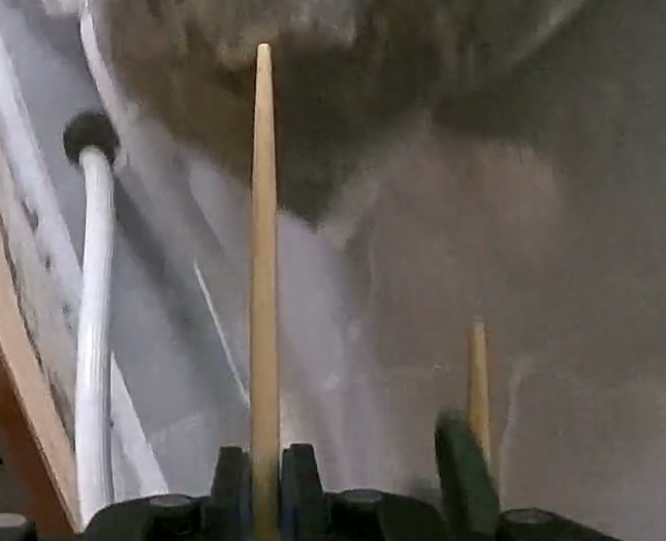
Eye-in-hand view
Point [139, 359] lies at roughly 54 cm from the camera.
Between point [9, 179] and point [337, 151], the one closer to the camera is point [337, 151].
The depth of point [312, 362] is 52 cm.
Of point [542, 89] and point [475, 371], nearest the camera position is point [542, 89].
From the viewpoint of this photo, point [354, 463] is 52 cm away.
